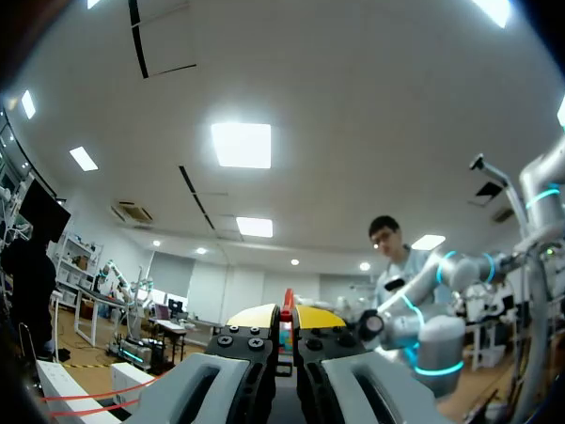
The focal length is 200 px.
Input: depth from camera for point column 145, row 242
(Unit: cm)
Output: The depth is 467.1 cm.
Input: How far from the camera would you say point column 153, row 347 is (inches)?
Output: Maybe 66.0 in.
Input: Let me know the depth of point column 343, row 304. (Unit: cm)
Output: That's 193.8 cm.
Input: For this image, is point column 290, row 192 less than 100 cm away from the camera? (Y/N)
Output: N.
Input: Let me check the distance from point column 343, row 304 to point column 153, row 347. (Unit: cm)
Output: Close to 242.6 cm.
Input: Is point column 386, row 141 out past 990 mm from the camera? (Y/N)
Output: Y.
